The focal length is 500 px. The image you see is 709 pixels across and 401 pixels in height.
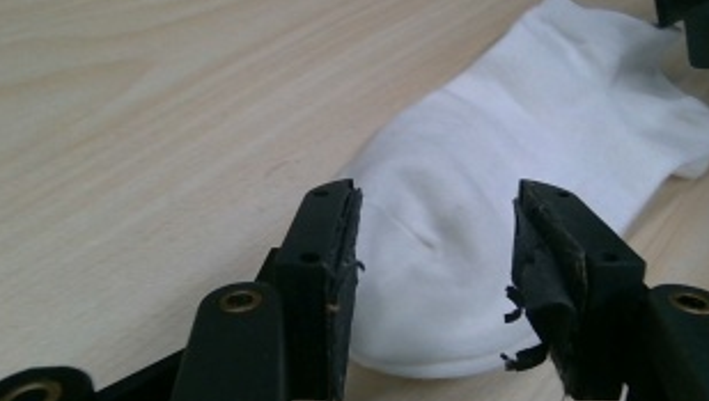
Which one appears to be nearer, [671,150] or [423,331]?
[423,331]

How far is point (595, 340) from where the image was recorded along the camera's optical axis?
0.071m

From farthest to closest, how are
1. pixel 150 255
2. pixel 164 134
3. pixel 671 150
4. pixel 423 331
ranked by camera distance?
pixel 671 150
pixel 164 134
pixel 150 255
pixel 423 331

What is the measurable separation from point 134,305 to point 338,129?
3.23 inches

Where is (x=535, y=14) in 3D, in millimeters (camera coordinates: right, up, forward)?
(75, 77, 198)

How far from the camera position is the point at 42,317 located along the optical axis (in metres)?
0.124

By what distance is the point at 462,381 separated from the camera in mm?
129

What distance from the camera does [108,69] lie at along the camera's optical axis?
16.7cm

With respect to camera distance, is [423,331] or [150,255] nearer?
[423,331]

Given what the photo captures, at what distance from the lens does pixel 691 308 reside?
6.3 centimetres

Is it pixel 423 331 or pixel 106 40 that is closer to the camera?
pixel 423 331

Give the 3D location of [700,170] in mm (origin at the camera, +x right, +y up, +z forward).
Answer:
(137, 12, 186)

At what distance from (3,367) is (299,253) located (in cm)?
8.6

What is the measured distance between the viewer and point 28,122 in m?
0.151

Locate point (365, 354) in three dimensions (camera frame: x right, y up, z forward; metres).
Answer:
(0.003, -0.035, 0.114)

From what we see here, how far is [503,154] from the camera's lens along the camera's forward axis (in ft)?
0.547

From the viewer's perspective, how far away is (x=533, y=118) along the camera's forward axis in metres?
0.179

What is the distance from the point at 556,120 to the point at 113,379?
162 millimetres

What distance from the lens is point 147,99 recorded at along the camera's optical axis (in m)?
0.163

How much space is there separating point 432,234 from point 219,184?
0.065 meters

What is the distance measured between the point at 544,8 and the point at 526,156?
75 millimetres

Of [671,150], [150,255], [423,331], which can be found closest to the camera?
[423,331]

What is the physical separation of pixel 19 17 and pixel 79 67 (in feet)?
0.098
